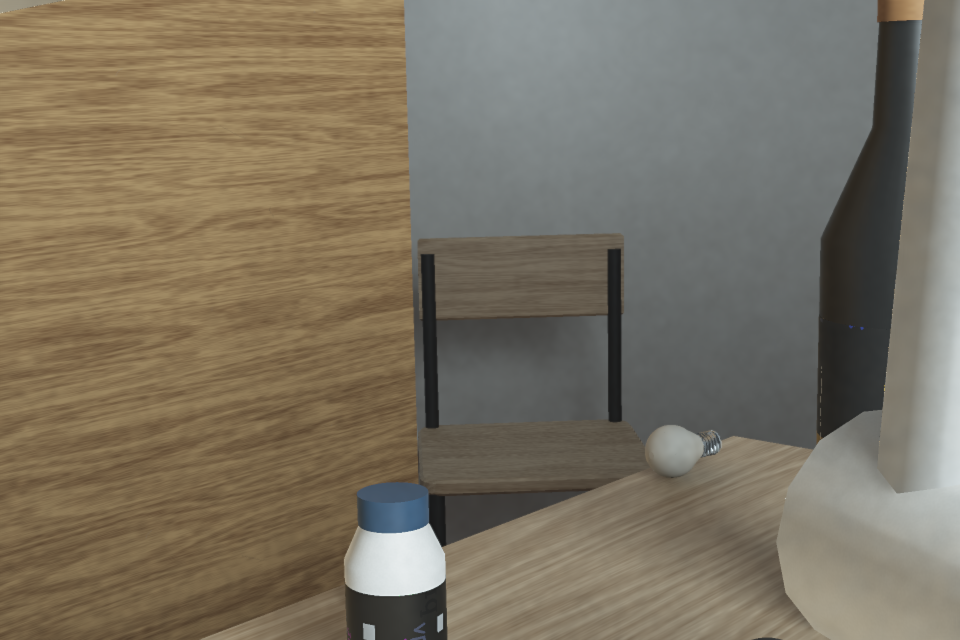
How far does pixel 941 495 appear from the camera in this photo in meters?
0.382

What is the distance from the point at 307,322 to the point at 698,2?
7.901 feet

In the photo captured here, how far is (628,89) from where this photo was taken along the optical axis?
336.3 centimetres

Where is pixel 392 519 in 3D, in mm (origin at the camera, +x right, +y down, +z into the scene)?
(-36, 82, 569)

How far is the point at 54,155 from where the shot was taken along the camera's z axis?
96.3cm

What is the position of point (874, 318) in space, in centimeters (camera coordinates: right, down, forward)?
(17.5, -0.1, 61.5)

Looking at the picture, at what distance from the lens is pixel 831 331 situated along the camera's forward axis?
63.5 cm

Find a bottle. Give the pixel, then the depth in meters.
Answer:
(395, 567), 0.568 meters

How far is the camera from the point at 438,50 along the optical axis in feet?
10.903

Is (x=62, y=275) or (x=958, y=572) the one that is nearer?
(x=958, y=572)

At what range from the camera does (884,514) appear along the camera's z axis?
395mm

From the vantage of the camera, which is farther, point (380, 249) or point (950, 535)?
point (380, 249)

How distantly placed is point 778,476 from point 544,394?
2559 mm

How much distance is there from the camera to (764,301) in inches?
136.56

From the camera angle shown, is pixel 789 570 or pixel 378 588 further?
pixel 378 588

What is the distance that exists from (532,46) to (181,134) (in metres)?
2.376

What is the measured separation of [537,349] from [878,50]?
2839mm

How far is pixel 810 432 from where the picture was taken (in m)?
3.532
